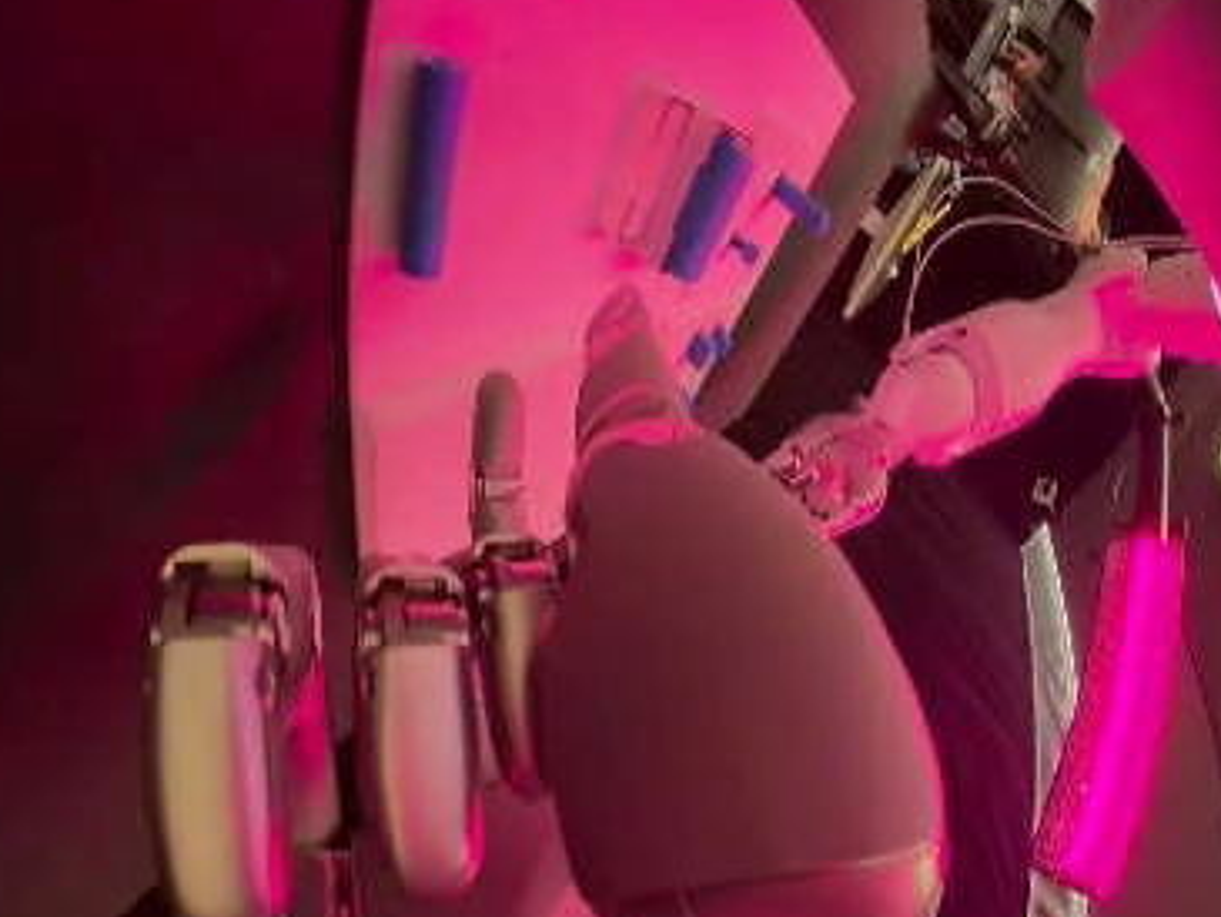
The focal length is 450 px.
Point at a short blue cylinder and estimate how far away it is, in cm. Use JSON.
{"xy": [439, 85], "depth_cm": 8.6}
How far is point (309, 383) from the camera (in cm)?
13.5
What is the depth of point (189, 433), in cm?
10.7
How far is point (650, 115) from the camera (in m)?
0.152
